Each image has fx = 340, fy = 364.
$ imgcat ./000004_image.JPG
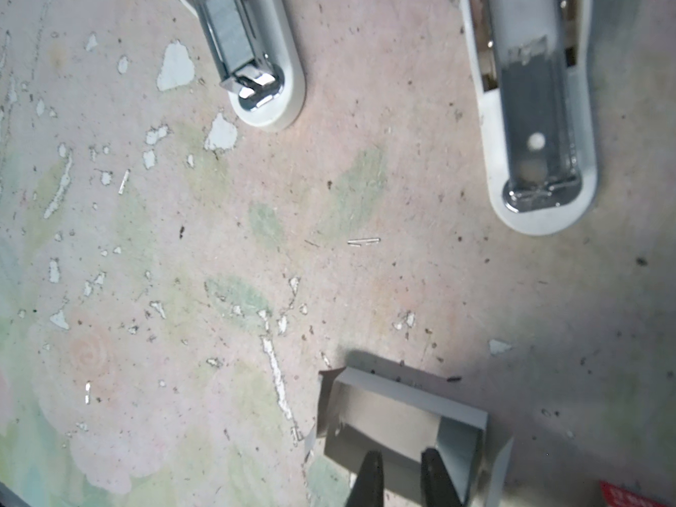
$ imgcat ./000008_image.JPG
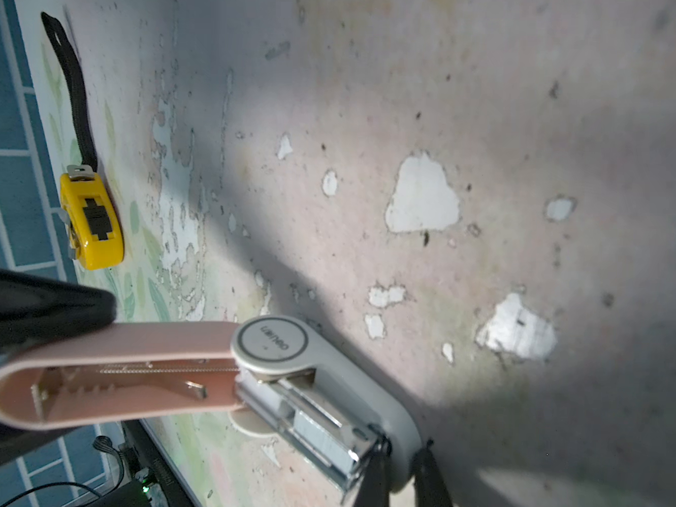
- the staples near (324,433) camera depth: 9.2 cm
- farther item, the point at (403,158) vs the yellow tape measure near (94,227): the yellow tape measure near (94,227)
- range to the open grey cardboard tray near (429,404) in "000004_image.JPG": 10.7 cm
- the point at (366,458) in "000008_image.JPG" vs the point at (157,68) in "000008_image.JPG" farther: the point at (157,68) in "000008_image.JPG"
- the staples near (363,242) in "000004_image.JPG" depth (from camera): 12.0 cm
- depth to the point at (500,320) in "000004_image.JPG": 9.9 cm
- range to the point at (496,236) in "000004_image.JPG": 9.8 cm
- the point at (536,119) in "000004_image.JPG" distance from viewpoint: 8.0 cm
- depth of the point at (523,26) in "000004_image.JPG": 7.7 cm
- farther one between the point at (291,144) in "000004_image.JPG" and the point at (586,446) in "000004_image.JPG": the point at (291,144) in "000004_image.JPG"
